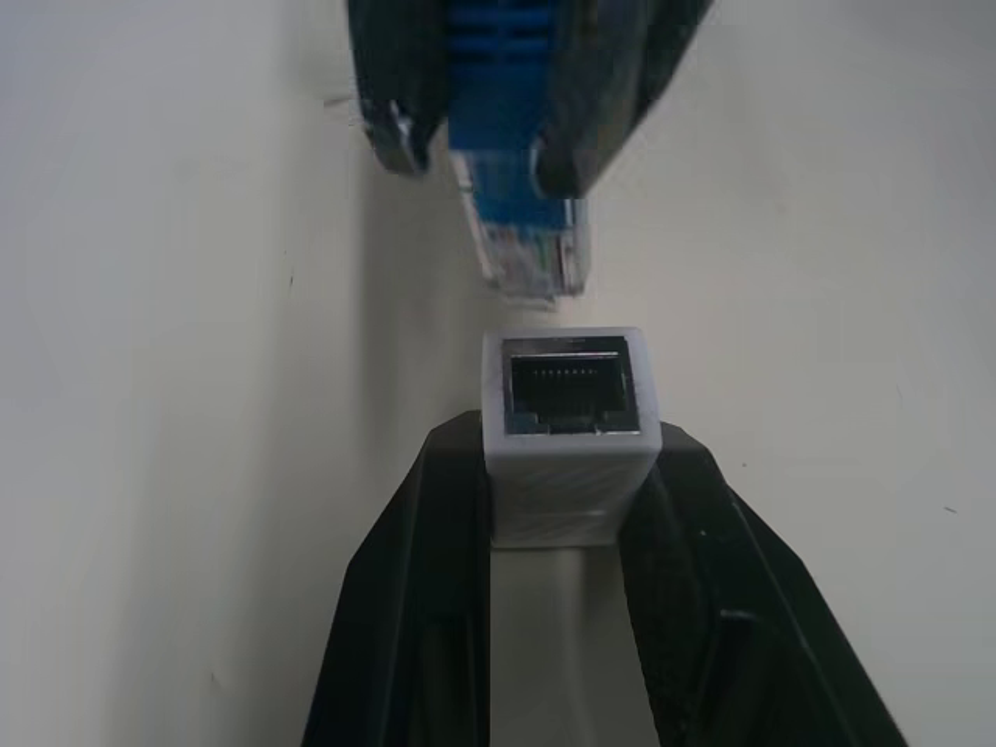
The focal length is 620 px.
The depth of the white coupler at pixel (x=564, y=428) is 7 cm.
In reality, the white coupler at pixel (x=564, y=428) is 2 cm wide.
